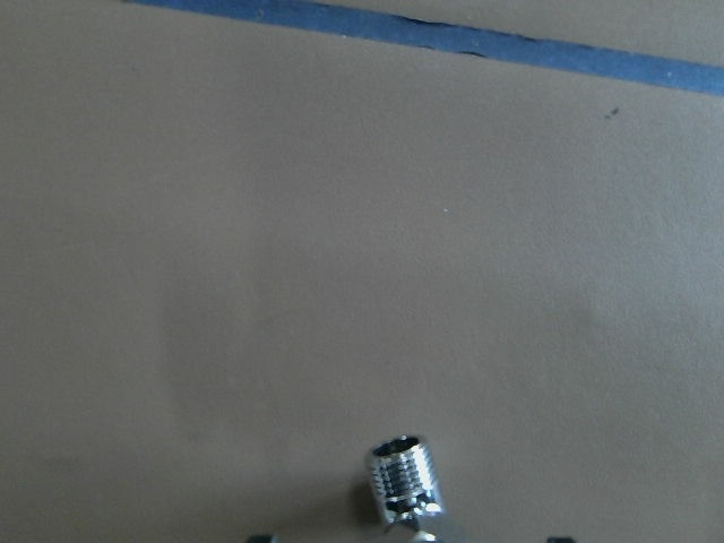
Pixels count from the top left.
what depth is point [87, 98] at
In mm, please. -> 186
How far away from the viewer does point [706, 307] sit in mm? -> 186
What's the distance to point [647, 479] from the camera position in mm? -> 187
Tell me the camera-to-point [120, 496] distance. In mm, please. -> 187
